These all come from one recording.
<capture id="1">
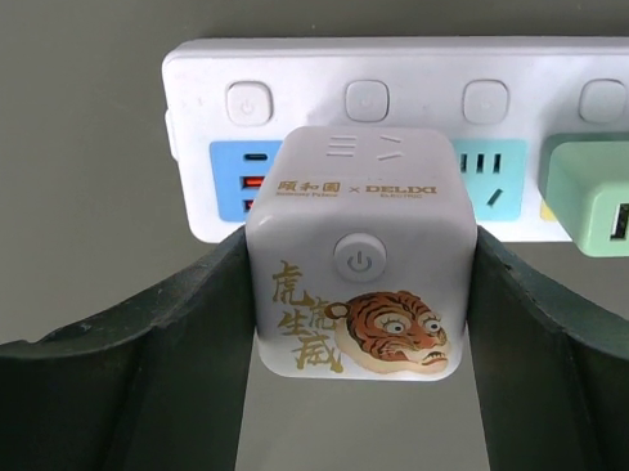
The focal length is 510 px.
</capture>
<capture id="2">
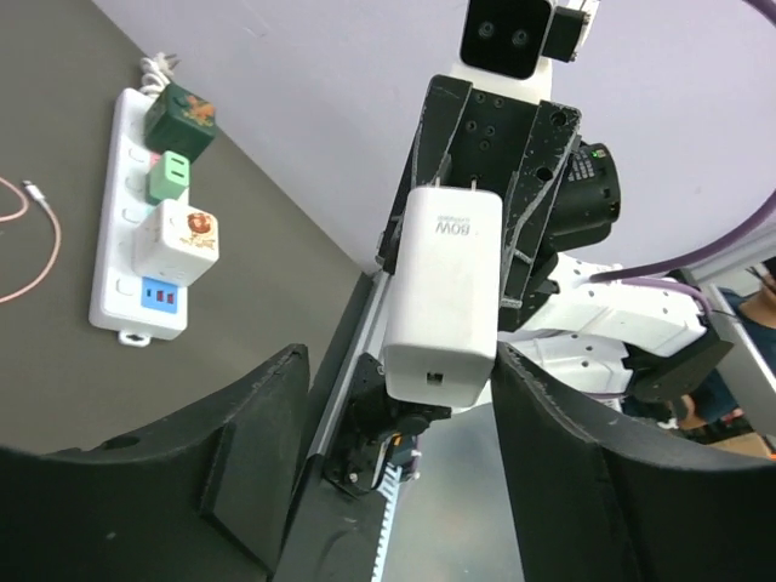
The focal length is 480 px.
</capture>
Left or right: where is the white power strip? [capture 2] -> left
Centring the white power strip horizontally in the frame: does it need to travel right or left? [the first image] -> left
